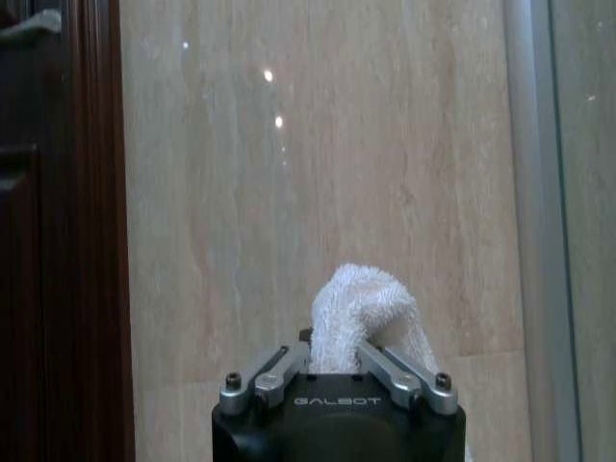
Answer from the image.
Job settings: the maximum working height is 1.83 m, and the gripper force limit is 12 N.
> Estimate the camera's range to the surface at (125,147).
Around 382 mm
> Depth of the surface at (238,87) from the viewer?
Around 385 mm
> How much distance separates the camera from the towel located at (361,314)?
Around 168 mm
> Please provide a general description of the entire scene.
A black and silver robotic gripper is holding a bunched white terry cloth in front of a beige, stone-patterned wall. A dark reddish-brown wooden door or panel stands on the left, and a grey vertical frame runs along the right side.
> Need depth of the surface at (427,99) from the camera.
Around 383 mm
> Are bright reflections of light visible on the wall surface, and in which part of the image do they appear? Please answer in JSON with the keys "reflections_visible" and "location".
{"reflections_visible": true, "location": "upper part of the image"}
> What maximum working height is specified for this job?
The maximum working height is 1.83 m.
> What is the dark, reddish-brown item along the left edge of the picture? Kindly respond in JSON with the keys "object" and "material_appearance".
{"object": "door or panel with a frame", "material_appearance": "dark wood"}
